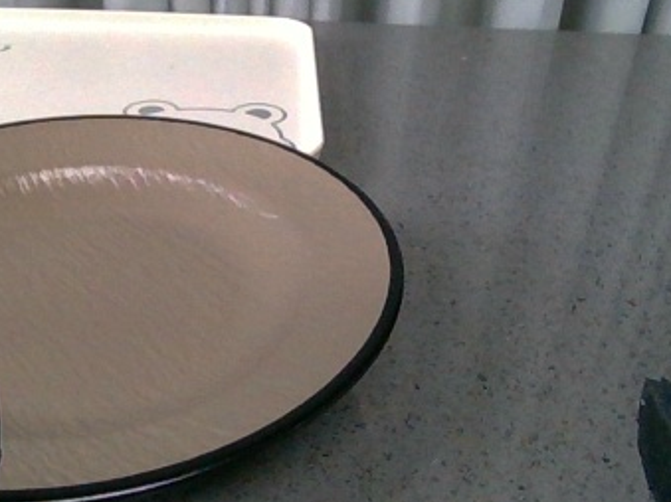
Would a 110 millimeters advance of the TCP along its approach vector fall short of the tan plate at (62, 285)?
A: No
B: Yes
B
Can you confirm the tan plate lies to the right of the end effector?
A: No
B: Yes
A
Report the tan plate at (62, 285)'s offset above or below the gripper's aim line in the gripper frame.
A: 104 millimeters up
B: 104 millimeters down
B
